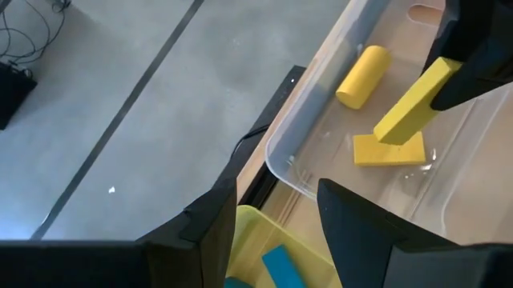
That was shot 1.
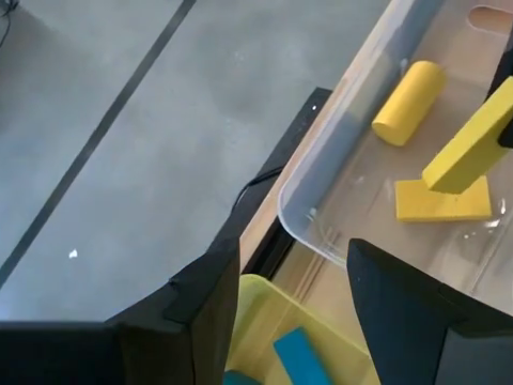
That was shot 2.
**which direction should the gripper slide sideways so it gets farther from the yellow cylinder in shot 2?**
left

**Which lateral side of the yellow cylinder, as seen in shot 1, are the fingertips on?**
left

